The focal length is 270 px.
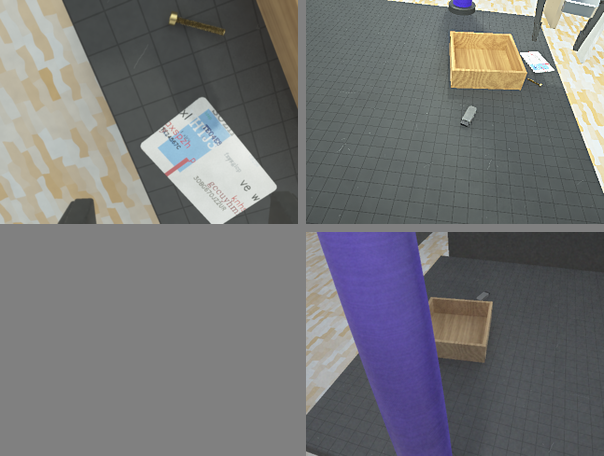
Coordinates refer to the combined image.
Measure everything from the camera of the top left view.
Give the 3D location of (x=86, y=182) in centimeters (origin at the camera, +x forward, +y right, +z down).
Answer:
(122.7, -28.3, 31.5)

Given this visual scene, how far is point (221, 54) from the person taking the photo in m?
0.162

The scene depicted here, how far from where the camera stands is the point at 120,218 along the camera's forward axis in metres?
1.276

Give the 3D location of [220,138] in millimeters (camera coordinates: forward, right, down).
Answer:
(177, 47, 18)

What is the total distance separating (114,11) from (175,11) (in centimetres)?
3.6

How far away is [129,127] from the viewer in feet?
0.588

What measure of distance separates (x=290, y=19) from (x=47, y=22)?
3.447ft

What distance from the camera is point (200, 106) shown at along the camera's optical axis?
171mm

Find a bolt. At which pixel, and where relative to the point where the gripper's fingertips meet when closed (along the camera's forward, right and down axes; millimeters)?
[194, 24], offset (28, 10, -96)

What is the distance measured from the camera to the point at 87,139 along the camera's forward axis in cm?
116.3

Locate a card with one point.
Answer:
[208, 163]

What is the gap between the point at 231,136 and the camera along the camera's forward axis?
17.6 centimetres

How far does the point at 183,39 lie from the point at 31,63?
1.047 metres

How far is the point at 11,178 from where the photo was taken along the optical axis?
4.072ft

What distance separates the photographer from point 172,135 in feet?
0.585

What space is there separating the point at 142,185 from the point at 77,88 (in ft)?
1.679
